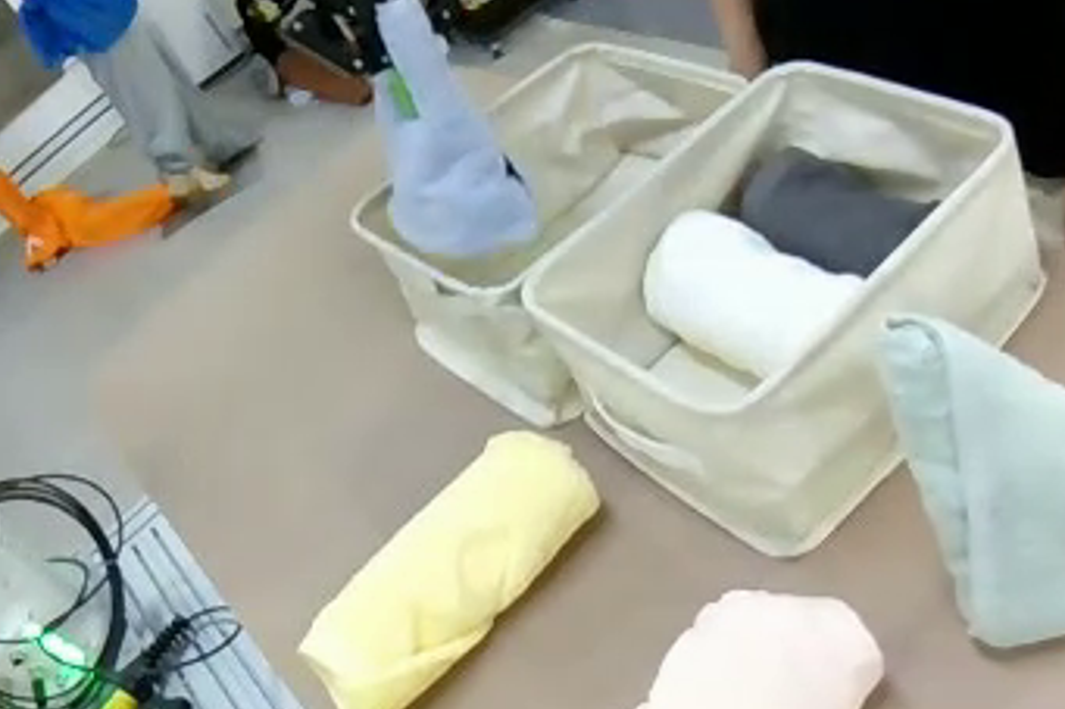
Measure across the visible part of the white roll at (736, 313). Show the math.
Real size ≈ 8.5 cm
Endpoints: (716, 357), (769, 244)
Size in the image = sqrt((769 - 716)^2 + (357 - 244)^2) = 125 px
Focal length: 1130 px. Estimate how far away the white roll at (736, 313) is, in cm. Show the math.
Depth = focal length * real size / size in the image = 1130 * 8.5 / 125 = 76.8 cm
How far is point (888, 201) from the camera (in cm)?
70.4
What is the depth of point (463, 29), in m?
3.264
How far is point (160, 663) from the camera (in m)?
1.105
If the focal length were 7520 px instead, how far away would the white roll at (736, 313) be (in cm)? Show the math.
Depth = focal length * real size / size in the image = 7520 * 8.5 / 125 = 511.4 cm
